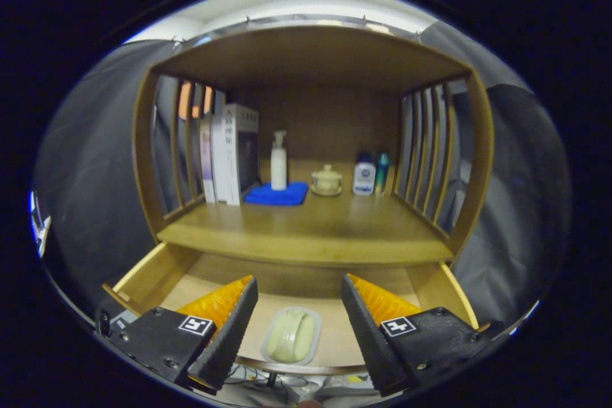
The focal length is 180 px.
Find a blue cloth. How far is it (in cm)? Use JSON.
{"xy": [262, 196], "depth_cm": 42.5}
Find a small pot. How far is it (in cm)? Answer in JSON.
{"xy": [325, 177], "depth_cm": 46.2}
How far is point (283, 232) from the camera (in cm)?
30.2
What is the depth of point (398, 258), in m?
0.228
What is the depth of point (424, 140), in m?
0.316
